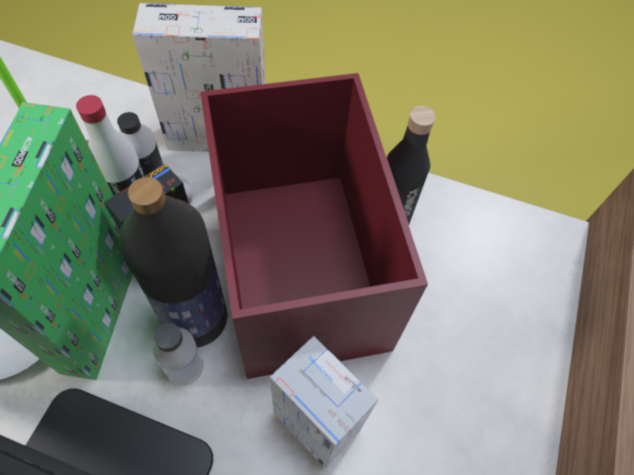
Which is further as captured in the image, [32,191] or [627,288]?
[627,288]

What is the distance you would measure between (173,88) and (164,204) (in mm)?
332

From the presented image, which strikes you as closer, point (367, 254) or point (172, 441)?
point (172, 441)

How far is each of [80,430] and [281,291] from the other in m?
0.308

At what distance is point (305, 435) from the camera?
0.632 meters

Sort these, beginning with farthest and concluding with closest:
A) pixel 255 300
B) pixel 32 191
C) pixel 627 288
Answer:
pixel 255 300 → pixel 627 288 → pixel 32 191

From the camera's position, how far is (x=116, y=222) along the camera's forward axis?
682 millimetres

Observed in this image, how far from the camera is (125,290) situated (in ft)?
2.555

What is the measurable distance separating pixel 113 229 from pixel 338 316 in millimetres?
315

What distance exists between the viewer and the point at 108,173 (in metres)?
0.720

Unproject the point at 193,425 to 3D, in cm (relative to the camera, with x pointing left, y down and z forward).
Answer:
(15.5, 23.7, 70.2)

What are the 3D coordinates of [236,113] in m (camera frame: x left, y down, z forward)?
(0.103, -0.159, 0.718)

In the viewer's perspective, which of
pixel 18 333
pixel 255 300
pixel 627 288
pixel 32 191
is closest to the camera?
pixel 32 191

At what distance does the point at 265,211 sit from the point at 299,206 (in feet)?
0.171

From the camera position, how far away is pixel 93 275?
667 millimetres

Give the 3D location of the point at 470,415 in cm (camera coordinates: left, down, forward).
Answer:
(-19.9, 23.0, 72.3)

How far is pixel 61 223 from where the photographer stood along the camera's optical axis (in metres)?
0.570

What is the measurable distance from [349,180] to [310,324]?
11.50 inches

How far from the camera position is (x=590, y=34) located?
80.67 inches

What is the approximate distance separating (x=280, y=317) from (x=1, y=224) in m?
0.267

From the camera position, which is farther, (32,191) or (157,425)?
(157,425)

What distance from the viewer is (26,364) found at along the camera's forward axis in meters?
0.712

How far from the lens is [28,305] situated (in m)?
0.531
